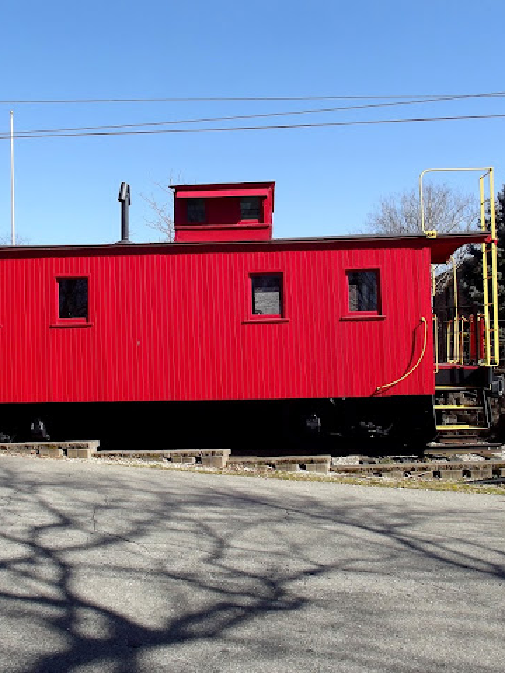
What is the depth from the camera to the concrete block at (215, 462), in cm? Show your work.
Edges: (200, 461), (226, 463)
True size across the view ≈ 37.6 cm
Size in pixels = √((226 − 200)² + (463 − 461)²) = 26 px
Focal length ≈ 710 px
Distance from the camera = focal length × true size / size in pixels = 710 × 37.6 / 26 = 1026.8 cm
